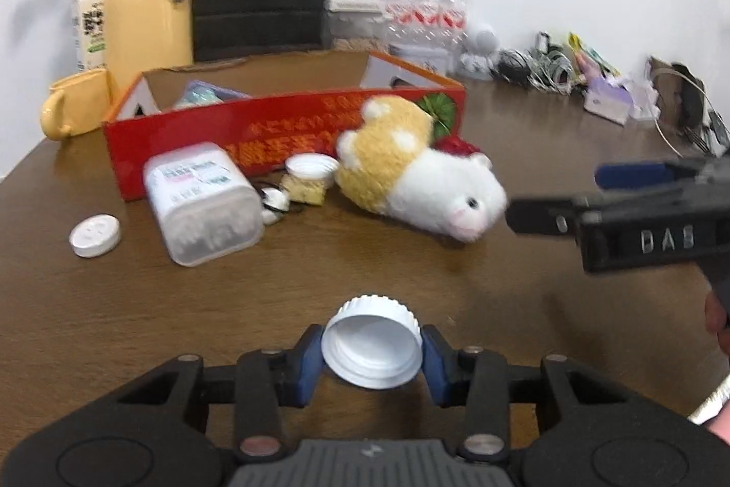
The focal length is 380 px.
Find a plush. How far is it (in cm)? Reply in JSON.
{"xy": [391, 171], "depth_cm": 24.4}
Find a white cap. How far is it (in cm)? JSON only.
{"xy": [371, 342], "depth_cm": 15.1}
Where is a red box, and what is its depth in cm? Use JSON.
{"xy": [306, 97], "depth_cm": 28.6}
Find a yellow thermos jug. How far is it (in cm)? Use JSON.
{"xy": [146, 25], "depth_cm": 39.1}
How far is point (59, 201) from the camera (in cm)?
26.6
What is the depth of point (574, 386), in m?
0.085
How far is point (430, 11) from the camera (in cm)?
67.9
